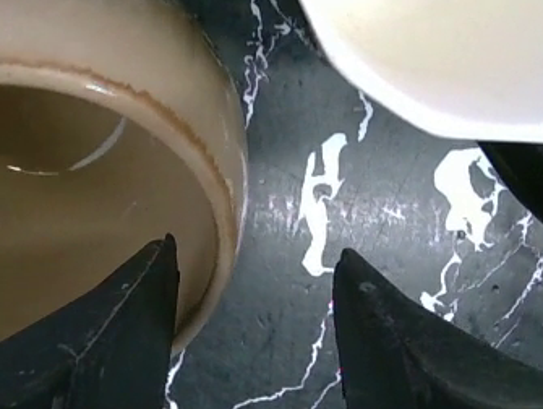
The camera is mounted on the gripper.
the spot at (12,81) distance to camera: 4 inches
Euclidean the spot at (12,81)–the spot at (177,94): 1 inch
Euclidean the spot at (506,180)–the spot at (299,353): 5 inches
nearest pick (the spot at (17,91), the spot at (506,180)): the spot at (506,180)
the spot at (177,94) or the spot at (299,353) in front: the spot at (177,94)
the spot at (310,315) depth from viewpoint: 9 inches
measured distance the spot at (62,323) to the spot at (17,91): 4 inches
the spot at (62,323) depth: 4 inches
